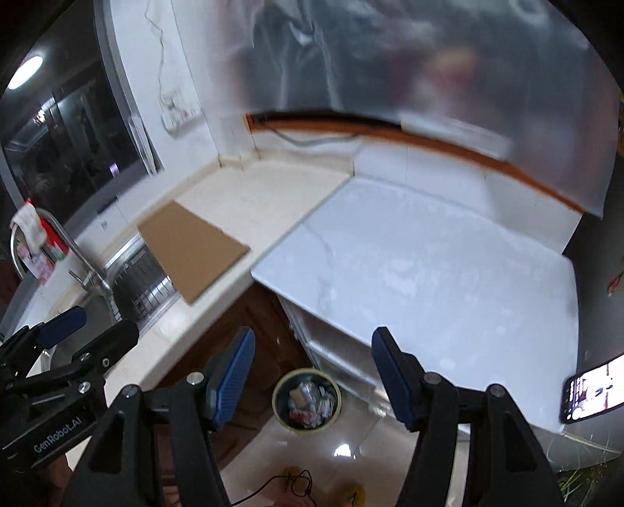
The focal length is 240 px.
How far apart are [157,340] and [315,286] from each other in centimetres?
31.1

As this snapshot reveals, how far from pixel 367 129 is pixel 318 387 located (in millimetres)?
857

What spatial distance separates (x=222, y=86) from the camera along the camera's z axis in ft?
1.637

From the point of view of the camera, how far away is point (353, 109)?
1.398 feet

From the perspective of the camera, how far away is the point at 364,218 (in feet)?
1.593

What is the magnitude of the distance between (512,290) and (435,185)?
0.963ft

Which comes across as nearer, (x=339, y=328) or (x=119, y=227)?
(x=339, y=328)

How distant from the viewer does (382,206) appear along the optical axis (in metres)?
0.503

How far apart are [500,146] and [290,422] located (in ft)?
3.149

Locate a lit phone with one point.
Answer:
(593, 390)

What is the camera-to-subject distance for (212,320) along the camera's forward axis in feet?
1.340

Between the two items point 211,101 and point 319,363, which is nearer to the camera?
point 211,101

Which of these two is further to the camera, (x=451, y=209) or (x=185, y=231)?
(x=185, y=231)

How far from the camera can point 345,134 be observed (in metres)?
0.535

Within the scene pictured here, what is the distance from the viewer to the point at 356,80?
372mm

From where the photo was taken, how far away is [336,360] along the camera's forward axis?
604 mm

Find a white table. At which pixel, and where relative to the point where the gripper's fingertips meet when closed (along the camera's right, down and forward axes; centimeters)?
(429,273), offset (19.4, -2.8, 24.1)

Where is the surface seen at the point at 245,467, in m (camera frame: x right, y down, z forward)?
(-0.296, 0.862, 0.740)

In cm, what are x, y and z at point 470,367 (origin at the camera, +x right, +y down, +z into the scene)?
(21.6, 13.6, 25.7)
